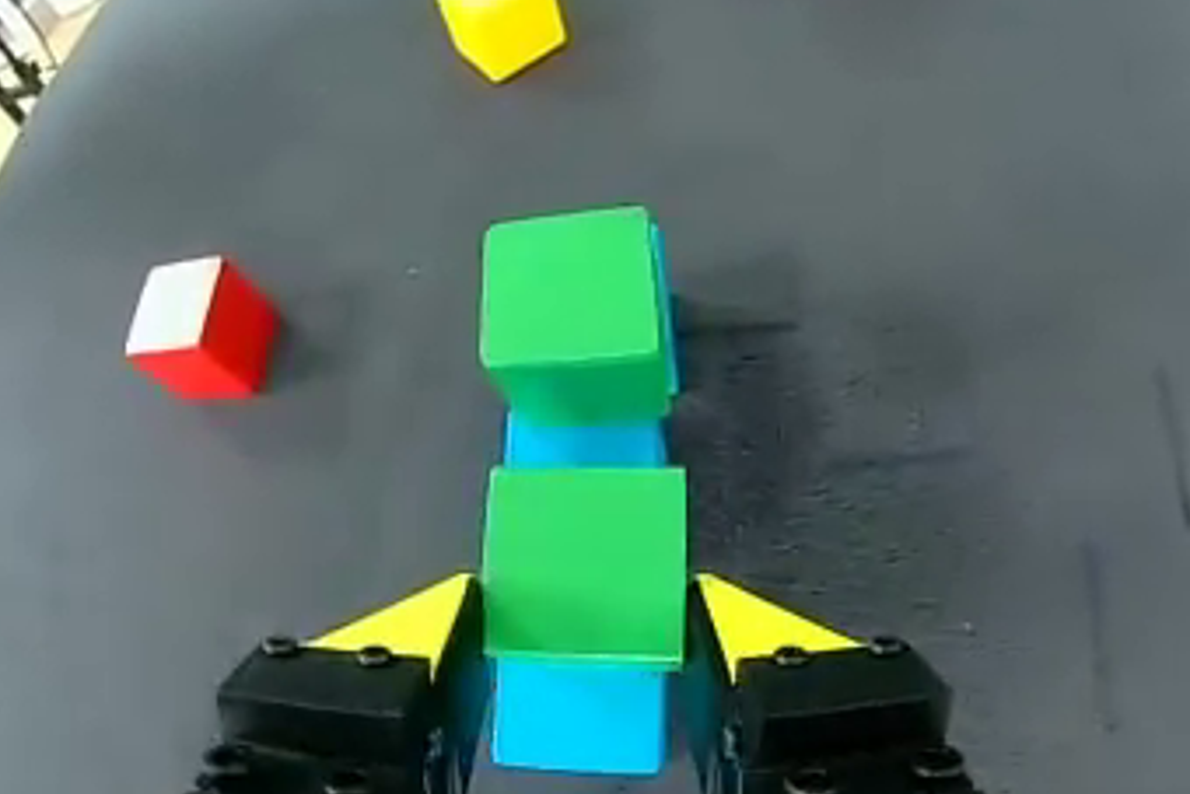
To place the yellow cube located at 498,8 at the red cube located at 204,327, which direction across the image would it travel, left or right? Left
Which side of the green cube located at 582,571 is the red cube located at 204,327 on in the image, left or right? Left
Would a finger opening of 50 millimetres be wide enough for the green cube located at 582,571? Yes
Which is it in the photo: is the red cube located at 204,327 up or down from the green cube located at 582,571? Up
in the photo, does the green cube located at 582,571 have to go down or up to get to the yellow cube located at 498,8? Up
